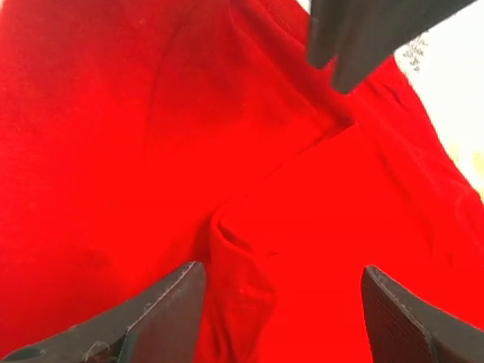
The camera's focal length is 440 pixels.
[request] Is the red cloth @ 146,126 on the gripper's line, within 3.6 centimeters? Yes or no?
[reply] no
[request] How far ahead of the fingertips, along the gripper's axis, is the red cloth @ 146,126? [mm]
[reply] About 73 millimeters.
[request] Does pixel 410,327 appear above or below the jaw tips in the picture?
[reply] Below.
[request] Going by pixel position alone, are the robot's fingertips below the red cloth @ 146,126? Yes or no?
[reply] Yes.
